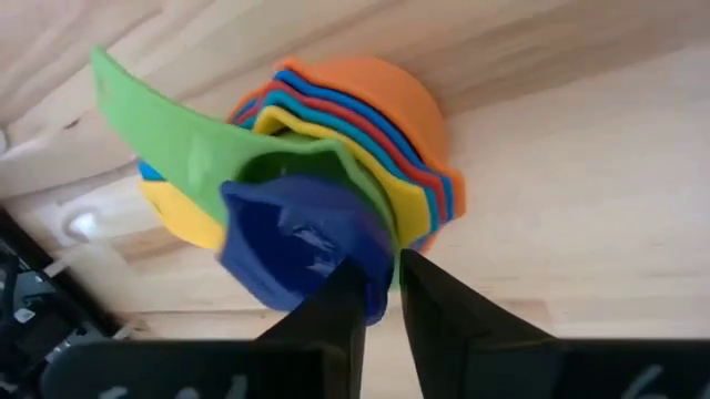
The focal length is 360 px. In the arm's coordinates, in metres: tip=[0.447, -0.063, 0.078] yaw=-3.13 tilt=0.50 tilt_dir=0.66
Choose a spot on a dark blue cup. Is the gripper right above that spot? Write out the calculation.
Dark blue cup: at (297, 244)
Going straight down, the gripper lands at: (398, 237)
Offset right in the picture ≈ -0.027 m
Offset up in the picture ≈ 0.001 m
Picture right, in the arm's axes = (cos(yaw), sin(yaw)) = (cos(-3.13), sin(-3.13)) = (-1.000, -0.012)
Picture up, in the arm's axes = (-sin(yaw), cos(yaw)) = (0.012, -1.000)
Move = offset right * picture right + offset up * picture up = -0.027 * (-1.000, -0.012) + 0.001 * (0.012, -1.000) = (0.027, -0.001) m
Goal = tip + move = (0.447, -0.063) + (0.027, -0.001) = (0.474, -0.064) m
Distance to move = sqrt(0.027^2 + (-0.001)^2) = 0.027 m
Lined up (within 0.02 m)? 0.027 >= 0.02, so no
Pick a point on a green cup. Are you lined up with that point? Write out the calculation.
Green cup: at (201, 150)
Going straight down, the gripper lands at: (398, 237)
Offset right in the picture ≈ -0.066 m
Offset up in the picture ≈ 0.023 m
Picture right, in the arm's axes = (cos(yaw), sin(yaw)) = (cos(-3.13), sin(-3.13)) = (-1.000, -0.012)
Picture up, in the arm's axes = (-sin(yaw), cos(yaw)) = (0.012, -1.000)
Move = offset right * picture right + offset up * picture up = -0.066 * (-1.000, -0.012) + 0.023 * (0.012, -1.000) = (0.066, -0.022) m
Goal = tip + move = (0.447, -0.063) + (0.066, -0.022) = (0.513, -0.085) m
Distance to move = sqrt(0.066^2 + (-0.022)^2) = 0.070 m
Lined up (within 0.02 m)? 0.070 >= 0.02, so no
